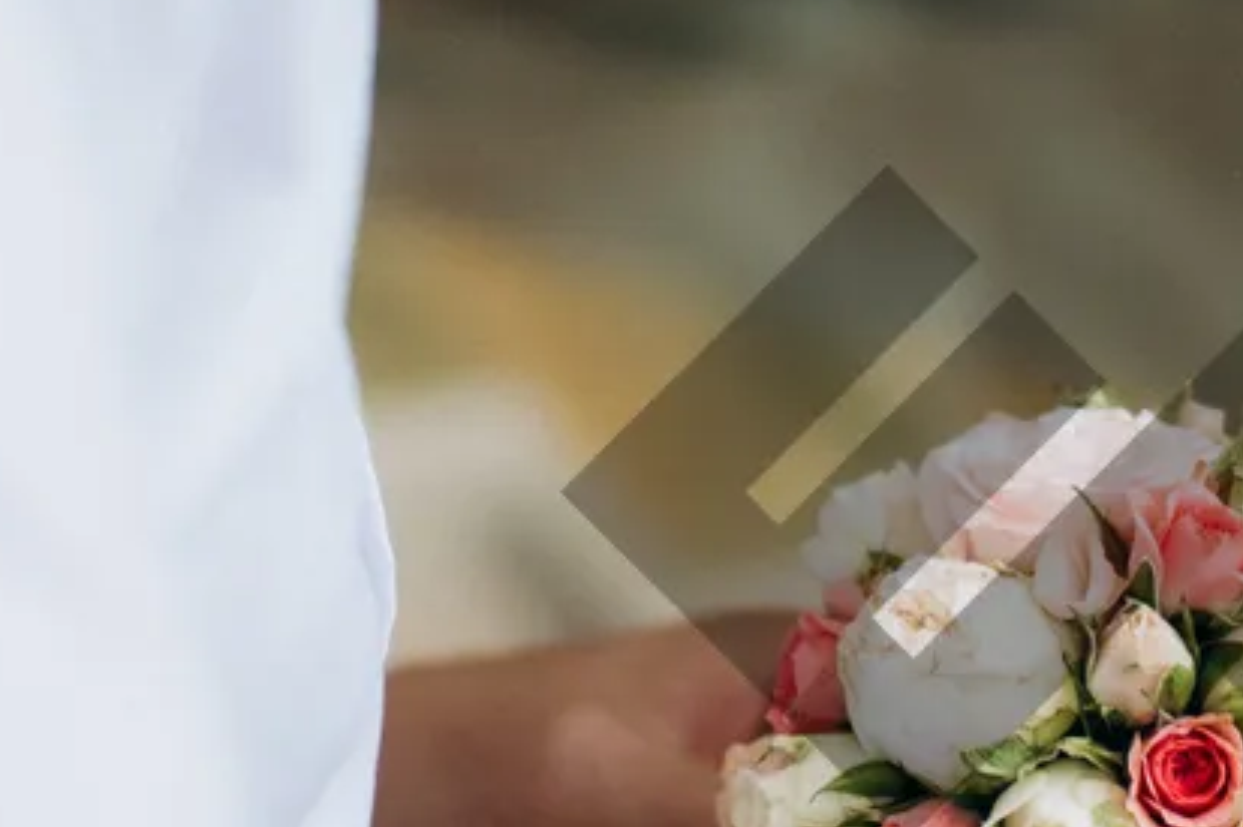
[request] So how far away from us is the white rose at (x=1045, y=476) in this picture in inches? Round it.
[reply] 31 in.
